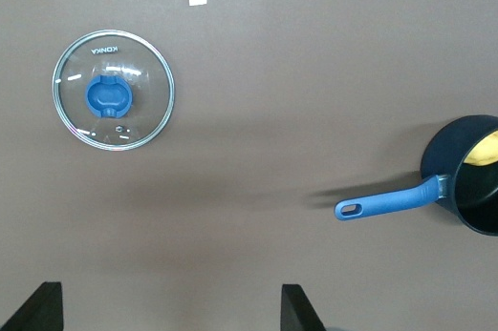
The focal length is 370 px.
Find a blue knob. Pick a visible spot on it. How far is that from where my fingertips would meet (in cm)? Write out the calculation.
Where the fingertips would meet: at (173, 290), depth ≈ 16.4 cm
Blue knob: at (108, 92), depth ≈ 48.0 cm
Forward = object depth − fingertip depth = 48.0 − 16.4 = 31.6 cm
Right of the fingertips ≈ -10.4 cm
Down from the fingertips ≈ -13.9 cm
Distance = √(forward² + right² + down²) = √(31.6² + (-10.4)² + (-13.9)²) = 36.1 cm
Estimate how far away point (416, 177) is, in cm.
58.6
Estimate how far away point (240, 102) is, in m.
0.542
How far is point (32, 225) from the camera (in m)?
0.581
